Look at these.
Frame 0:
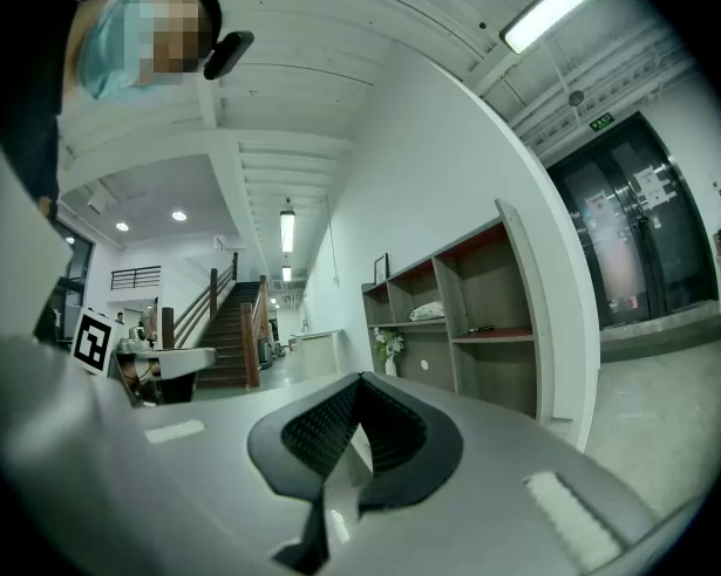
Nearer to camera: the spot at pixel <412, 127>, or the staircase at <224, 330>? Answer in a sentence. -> Between the staircase at <224, 330> and the spot at pixel <412, 127>, the nearer to the camera turns out to be the spot at pixel <412, 127>.
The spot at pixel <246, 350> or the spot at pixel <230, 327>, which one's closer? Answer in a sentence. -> Between the spot at pixel <246, 350> and the spot at pixel <230, 327>, the nearer to the camera turns out to be the spot at pixel <246, 350>.
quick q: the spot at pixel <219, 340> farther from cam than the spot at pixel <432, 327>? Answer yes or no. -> Yes
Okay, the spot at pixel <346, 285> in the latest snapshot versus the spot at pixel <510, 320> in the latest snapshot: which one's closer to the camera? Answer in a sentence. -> Of the spot at pixel <346, 285> in the latest snapshot and the spot at pixel <510, 320> in the latest snapshot, the camera is closer to the spot at pixel <510, 320> in the latest snapshot.
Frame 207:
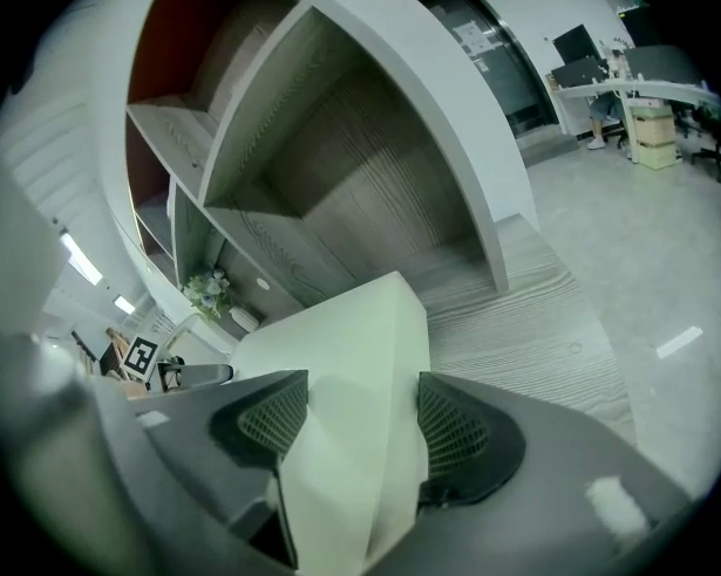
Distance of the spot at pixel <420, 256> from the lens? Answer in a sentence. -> The scene depth at the spot at pixel <420, 256> is 0.27 metres.
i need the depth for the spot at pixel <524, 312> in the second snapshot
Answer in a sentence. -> The depth of the spot at pixel <524, 312> in the second snapshot is 0.12 metres.
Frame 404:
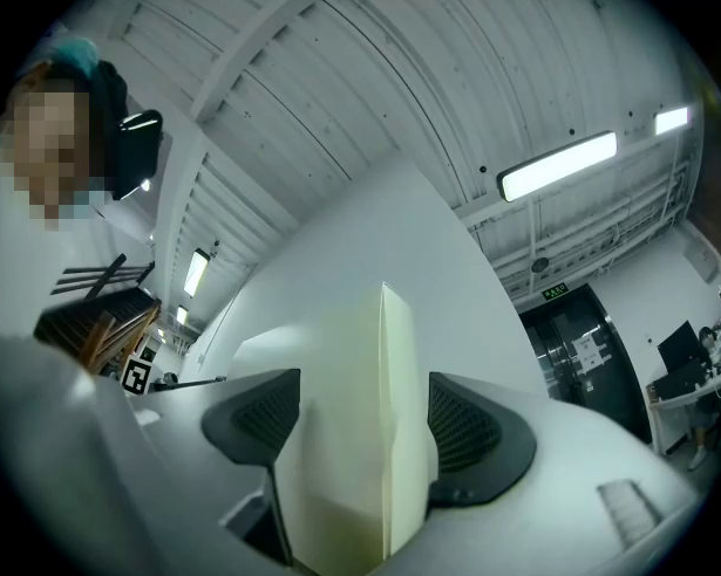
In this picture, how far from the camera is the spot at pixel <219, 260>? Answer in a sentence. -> The spot at pixel <219, 260> lies at roughly 2.05 metres from the camera.
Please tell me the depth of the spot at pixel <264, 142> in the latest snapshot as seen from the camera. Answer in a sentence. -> The estimated depth of the spot at pixel <264, 142> in the latest snapshot from the camera is 1.06 metres.
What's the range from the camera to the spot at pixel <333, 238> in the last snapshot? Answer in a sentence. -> The spot at pixel <333, 238> in the last snapshot sits 0.65 metres from the camera.
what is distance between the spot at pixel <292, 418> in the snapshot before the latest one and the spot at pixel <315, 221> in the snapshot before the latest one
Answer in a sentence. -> The real-world distance between the spot at pixel <292, 418> in the snapshot before the latest one and the spot at pixel <315, 221> in the snapshot before the latest one is approximately 0.30 metres.
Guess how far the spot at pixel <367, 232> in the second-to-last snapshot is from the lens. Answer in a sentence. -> By my estimate, the spot at pixel <367, 232> in the second-to-last snapshot is 0.29 metres from the camera.
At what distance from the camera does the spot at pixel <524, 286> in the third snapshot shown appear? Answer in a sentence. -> Measured from the camera, the spot at pixel <524, 286> in the third snapshot shown is 1.75 metres away.
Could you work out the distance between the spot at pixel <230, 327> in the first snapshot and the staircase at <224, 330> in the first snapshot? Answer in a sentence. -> Measured point to point, the spot at pixel <230, 327> in the first snapshot and the staircase at <224, 330> in the first snapshot are 0.15 metres apart.
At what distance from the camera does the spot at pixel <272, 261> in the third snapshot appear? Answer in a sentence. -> The distance between the lens and the spot at pixel <272, 261> in the third snapshot is 1.28 metres.
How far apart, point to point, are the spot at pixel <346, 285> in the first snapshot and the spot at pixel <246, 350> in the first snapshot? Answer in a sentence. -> distance from the spot at pixel <346, 285> in the first snapshot to the spot at pixel <246, 350> in the first snapshot is roughly 1.95 metres
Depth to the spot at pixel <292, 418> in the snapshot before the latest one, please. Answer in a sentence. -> From where the picture was taken, the spot at pixel <292, 418> in the snapshot before the latest one is about 0.08 metres away.
